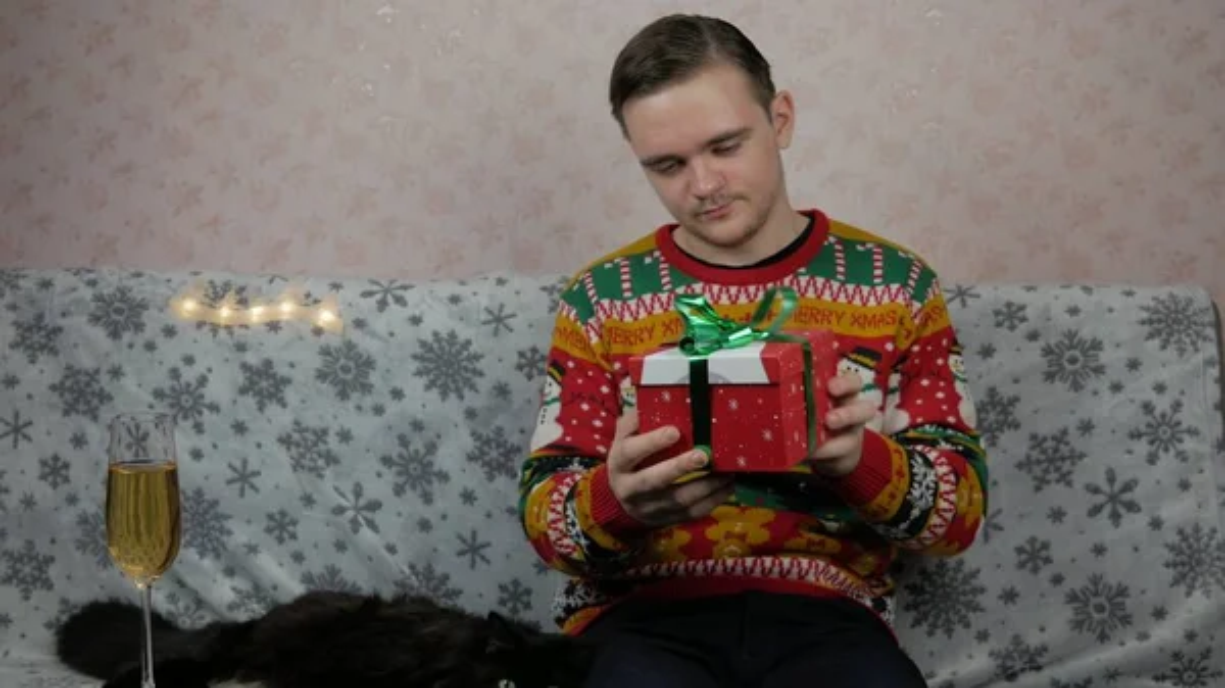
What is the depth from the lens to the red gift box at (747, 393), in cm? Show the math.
Edges: (631, 381), (839, 359)
Actual size parallel to the image plane ≈ 17.2 cm
Size in pixels = sqrt((839 - 631)^2 + (381 - 359)^2) = 209 px
Focal length ≈ 1540 px
Depth = focal length * actual size / size in pixels = 1540 * 17.2 / 209 = 126.7 cm
